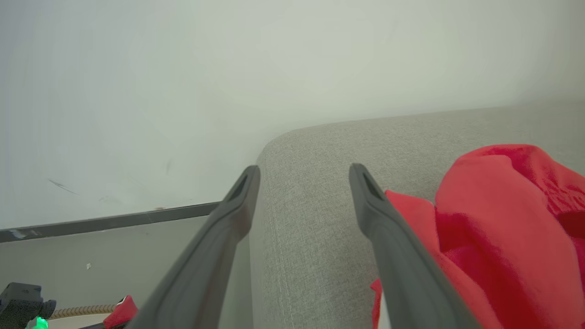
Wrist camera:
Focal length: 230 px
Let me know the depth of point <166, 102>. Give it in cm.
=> About 42.7 cm.
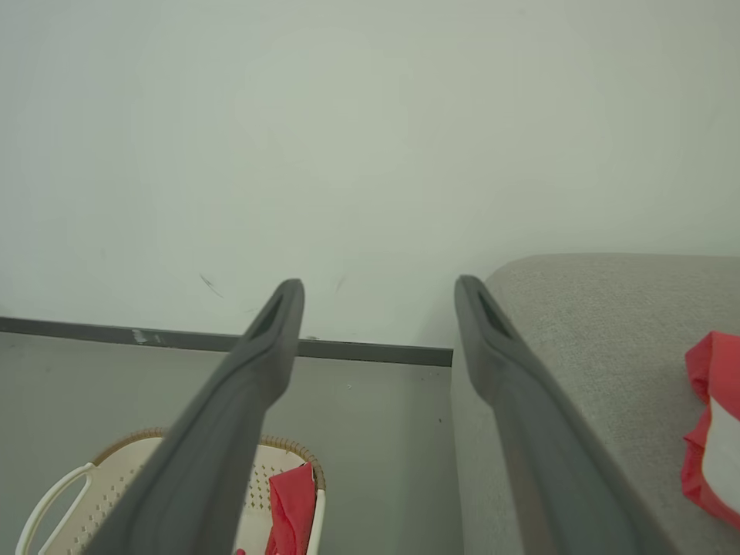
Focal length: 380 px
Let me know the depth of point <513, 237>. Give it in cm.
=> About 57.5 cm.
